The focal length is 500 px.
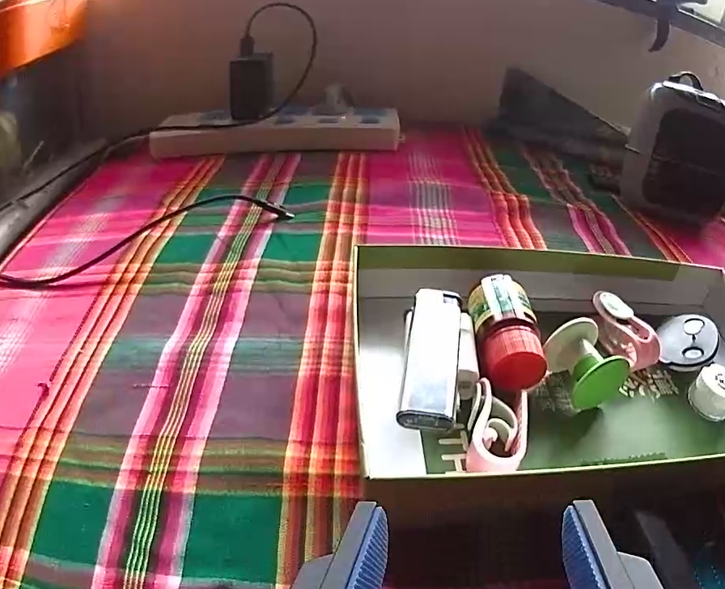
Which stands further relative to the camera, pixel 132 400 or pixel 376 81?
pixel 376 81

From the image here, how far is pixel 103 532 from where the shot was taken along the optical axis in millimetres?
167

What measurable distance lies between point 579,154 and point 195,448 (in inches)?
20.19

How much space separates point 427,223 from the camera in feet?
1.19

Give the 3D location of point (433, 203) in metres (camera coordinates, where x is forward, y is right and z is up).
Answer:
(0.389, 0.054, 0.073)

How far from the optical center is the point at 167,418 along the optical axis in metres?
0.22

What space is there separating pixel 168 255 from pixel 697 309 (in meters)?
0.36

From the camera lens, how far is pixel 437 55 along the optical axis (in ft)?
1.75

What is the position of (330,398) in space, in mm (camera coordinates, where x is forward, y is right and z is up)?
(225, -15, -47)

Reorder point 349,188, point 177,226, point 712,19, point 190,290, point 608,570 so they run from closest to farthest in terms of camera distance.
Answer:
point 608,570, point 190,290, point 177,226, point 349,188, point 712,19

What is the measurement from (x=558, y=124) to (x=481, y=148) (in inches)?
4.15

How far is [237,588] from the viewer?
153 millimetres

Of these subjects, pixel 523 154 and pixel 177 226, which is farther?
pixel 523 154

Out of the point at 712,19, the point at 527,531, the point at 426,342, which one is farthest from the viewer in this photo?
the point at 712,19

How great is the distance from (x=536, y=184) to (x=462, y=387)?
0.30 m

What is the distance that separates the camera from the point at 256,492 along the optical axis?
185 mm

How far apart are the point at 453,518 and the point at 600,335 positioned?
0.15 metres

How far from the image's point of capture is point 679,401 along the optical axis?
0.732 ft

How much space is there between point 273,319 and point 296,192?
160mm

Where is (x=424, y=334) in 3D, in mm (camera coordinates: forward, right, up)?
(215, 27, -17)

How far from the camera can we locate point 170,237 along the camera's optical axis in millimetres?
344

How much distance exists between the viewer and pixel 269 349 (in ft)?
0.83

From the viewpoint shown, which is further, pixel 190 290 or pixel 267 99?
pixel 267 99
